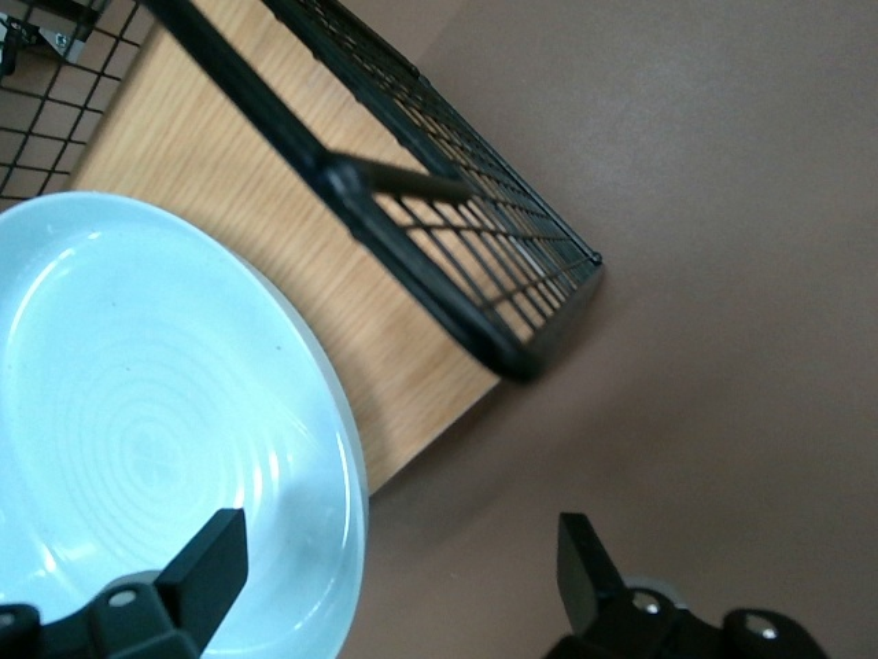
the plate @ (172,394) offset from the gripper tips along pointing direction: 6.2 cm
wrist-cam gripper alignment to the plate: left by 10.2 cm, up by 2.7 cm
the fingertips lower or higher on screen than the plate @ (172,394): lower
